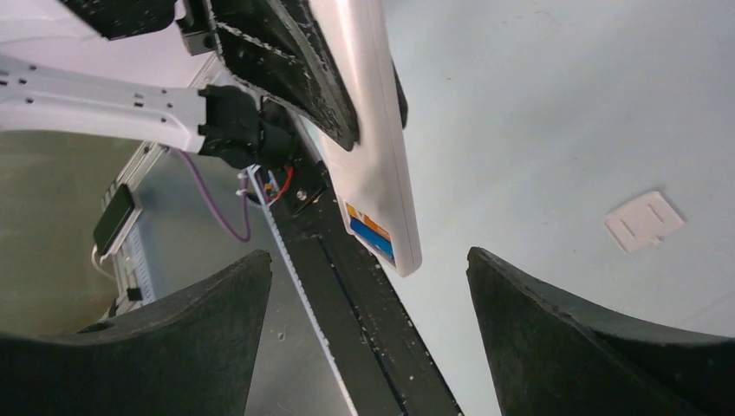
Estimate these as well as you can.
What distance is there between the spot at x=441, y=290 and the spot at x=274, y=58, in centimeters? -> 31.7 cm
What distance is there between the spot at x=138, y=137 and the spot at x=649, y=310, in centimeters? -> 51.6 cm
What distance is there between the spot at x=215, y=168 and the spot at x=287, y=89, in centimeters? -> 56.0 cm
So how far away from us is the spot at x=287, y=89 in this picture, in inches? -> 6.2 in
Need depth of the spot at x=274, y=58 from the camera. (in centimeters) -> 15.3 cm
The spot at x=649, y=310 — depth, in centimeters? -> 30.5 cm
